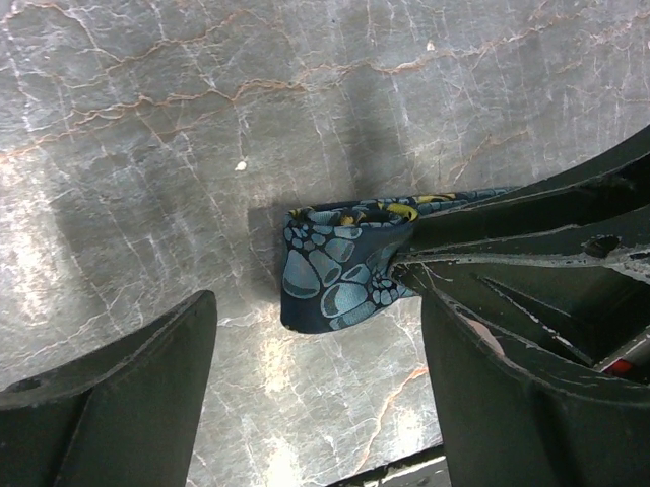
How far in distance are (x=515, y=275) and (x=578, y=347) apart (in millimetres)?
32

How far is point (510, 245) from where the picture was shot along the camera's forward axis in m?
0.15

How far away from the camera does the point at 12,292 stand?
15.0cm

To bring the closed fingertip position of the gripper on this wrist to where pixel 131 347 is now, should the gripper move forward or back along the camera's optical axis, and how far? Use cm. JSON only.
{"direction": "back", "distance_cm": 5.5}

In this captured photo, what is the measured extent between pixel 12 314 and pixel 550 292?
0.19m

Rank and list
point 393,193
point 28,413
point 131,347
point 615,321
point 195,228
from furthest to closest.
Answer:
point 393,193
point 195,228
point 615,321
point 131,347
point 28,413

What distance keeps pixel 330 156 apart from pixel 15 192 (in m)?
0.12

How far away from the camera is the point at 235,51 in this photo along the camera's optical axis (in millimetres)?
168

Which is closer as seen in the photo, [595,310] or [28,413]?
[28,413]

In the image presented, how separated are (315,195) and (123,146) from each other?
0.08 meters

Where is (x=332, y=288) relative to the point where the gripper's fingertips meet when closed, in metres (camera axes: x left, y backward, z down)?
(-0.005, -0.012, -0.002)

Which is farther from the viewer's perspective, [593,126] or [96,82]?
[593,126]

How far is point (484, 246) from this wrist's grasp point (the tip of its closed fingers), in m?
0.06

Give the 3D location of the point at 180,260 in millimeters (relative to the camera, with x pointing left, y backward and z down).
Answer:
(57, -172, 7)

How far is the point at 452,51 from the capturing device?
21.0cm

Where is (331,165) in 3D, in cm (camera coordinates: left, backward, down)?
(-0.3, -19.3, -3.4)

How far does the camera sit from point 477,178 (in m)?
0.23

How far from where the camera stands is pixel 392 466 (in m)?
0.24

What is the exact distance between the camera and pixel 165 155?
16.3cm

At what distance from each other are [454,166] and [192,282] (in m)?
0.14

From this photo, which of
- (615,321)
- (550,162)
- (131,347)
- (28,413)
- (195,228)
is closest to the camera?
(28,413)

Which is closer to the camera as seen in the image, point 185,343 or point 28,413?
point 28,413

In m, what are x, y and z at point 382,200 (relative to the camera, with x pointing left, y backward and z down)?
(-0.026, -0.202, -0.020)

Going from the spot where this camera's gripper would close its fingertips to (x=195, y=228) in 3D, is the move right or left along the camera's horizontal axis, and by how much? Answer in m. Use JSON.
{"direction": "left", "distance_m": 0.048}

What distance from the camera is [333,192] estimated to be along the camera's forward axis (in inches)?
7.68

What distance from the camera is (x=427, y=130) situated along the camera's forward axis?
0.692ft

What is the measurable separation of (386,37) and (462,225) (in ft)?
0.29
